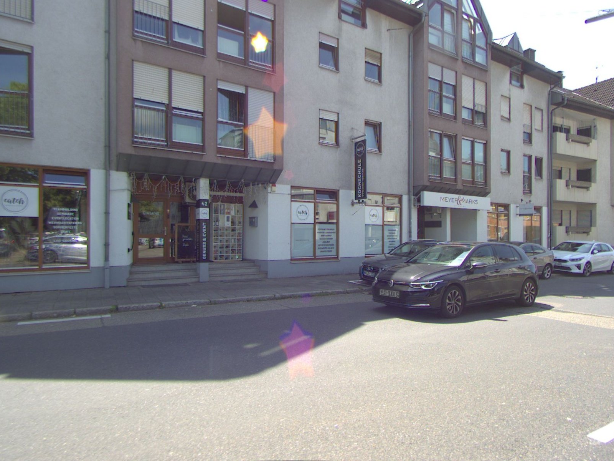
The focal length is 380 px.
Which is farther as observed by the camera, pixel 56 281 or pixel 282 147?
pixel 282 147

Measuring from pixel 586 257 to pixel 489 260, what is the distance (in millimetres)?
12285

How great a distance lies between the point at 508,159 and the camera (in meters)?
21.4

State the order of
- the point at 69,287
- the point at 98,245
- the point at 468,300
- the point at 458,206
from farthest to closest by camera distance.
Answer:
the point at 458,206 > the point at 98,245 > the point at 69,287 > the point at 468,300

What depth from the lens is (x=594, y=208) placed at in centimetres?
2633

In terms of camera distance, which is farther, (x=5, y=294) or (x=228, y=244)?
(x=228, y=244)

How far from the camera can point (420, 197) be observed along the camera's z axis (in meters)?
16.5

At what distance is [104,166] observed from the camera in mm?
10050

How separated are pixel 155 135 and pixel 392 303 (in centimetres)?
763

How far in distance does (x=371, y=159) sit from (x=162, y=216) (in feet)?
27.7

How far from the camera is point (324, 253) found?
564 inches

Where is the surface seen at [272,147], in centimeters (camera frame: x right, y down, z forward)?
(-114, -263, 1243)

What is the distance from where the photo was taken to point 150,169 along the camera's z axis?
10.7 metres

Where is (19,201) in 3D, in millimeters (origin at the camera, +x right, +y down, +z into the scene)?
(-7135, -702, 9190)

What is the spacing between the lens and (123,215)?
34.4ft

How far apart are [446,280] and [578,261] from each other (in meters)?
12.7

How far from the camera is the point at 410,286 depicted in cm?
760

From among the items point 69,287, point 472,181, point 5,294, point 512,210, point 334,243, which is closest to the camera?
point 5,294

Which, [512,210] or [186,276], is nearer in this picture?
[186,276]

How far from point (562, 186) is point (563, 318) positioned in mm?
20659

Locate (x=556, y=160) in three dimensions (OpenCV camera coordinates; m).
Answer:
(16.81, -4.55, 25.99)

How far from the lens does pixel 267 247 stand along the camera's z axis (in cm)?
1296

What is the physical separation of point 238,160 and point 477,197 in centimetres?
1266
